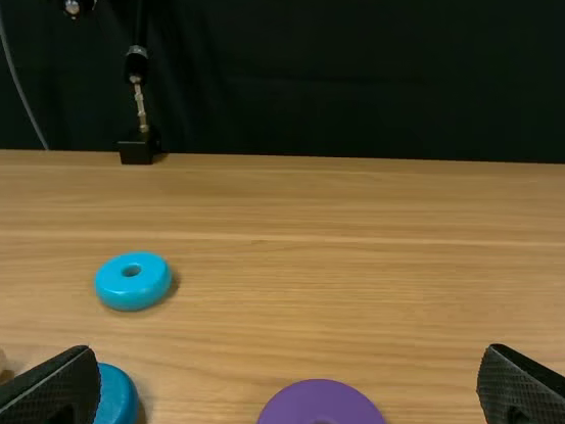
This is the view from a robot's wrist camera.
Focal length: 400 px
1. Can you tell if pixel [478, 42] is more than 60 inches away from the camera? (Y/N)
N
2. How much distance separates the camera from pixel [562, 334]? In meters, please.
0.302 meters
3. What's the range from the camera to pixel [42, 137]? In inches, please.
28.1 inches
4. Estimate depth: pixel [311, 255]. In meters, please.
0.391 meters
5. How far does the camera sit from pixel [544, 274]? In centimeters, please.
36.8 centimeters
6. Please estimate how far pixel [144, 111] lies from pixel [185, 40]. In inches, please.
5.3 inches
